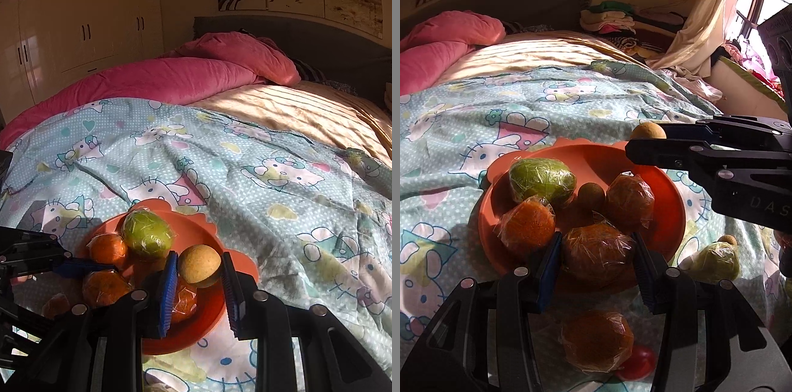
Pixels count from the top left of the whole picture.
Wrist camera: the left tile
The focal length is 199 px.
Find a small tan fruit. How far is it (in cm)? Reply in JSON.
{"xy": [200, 265], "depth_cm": 10.5}
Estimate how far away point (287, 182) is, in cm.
25.3
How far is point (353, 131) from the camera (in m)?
0.420
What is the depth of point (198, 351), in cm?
11.8
